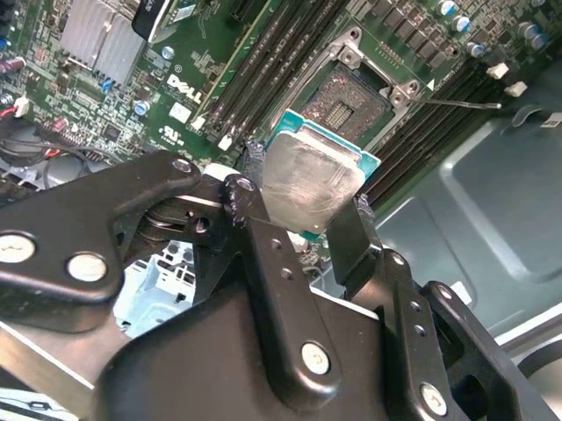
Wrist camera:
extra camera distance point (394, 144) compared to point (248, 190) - 15.3 centimeters
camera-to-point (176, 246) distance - 34.8 centimeters
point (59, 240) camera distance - 6.1 centimeters
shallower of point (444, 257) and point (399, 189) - Point (444, 257)
